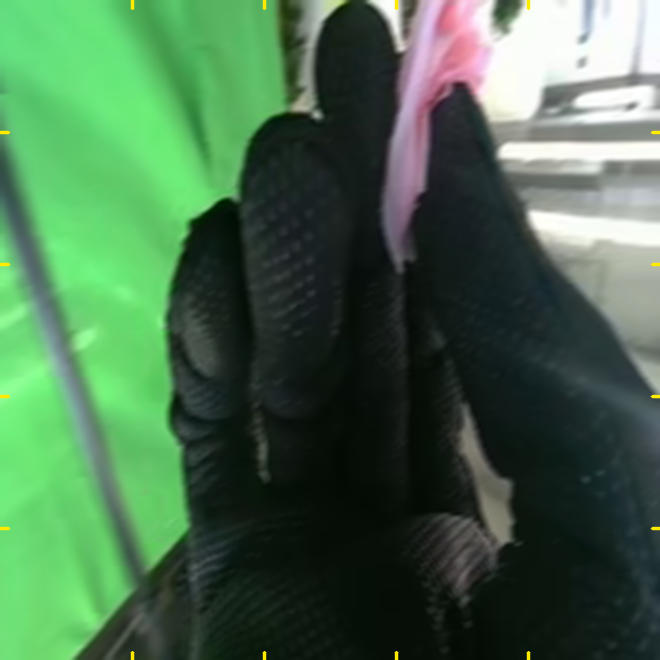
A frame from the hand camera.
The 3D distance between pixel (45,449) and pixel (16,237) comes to 39.1 inches.
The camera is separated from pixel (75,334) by 39.8 inches.
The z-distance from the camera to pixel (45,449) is 39.9 inches.
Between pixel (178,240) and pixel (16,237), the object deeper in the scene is pixel (178,240).
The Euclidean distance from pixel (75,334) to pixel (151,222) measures 11.6 inches.
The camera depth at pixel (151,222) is 43.2 inches.
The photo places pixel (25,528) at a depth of 39.2 inches.
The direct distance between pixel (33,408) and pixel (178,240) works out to 19.6 inches.
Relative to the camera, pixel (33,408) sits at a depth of 38.6 inches.
